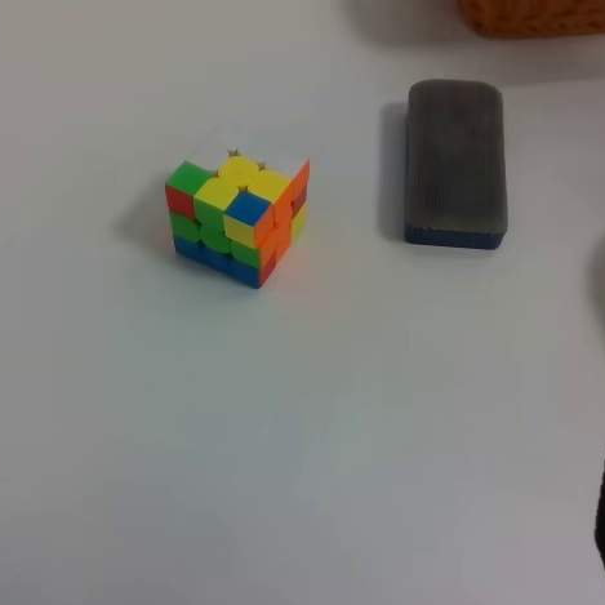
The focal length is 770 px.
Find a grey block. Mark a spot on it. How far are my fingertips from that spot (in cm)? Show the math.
Where the fingertips would meet: at (275, 514), depth ~ 12.0 cm
Grey block: at (454, 160), depth ~ 34.6 cm
Forward = object depth - fingertip depth = 34.6 - 12.0 = 22.6 cm
Right of the fingertips ~ 8.8 cm
Down from the fingertips ~ -9.9 cm
Straight-line distance = sqrt(forward**2 + right**2 + down**2) = sqrt(22.6**2 + 8.8**2 + (-9.9)**2) = 26.2 cm
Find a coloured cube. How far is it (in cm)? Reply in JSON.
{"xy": [238, 219], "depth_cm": 29.5}
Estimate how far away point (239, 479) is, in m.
0.28
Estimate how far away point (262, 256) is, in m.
0.31
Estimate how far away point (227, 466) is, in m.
0.28
